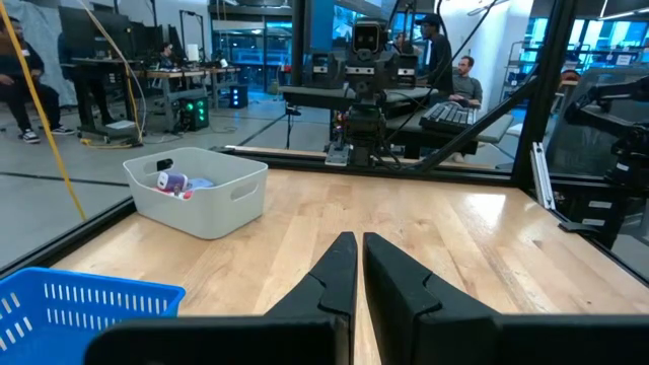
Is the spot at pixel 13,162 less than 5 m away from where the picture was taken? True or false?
true
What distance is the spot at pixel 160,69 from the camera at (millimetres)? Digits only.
3474
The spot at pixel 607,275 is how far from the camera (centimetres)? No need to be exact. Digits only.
43
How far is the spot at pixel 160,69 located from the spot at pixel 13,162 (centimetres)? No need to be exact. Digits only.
156
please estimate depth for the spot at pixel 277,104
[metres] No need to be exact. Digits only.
4.55
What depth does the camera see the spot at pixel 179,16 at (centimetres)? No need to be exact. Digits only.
389
